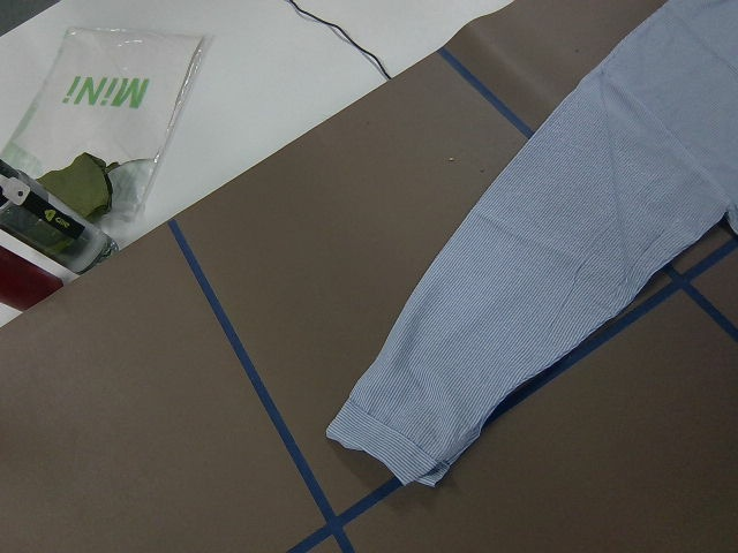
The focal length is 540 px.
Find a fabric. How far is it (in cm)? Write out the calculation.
Location: (626, 173)
Edge pixels: (495, 180), (621, 310)
Apparent size = sqrt((621 - 495)^2 + (310 - 180)^2) = 181 px
True size ≈ 18.9 cm
Distance = focal length * true size / apparent size = 540 * 18.9 / 181 = 56.4 cm
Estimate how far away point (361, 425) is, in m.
0.509
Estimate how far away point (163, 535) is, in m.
0.510
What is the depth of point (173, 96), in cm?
87.3
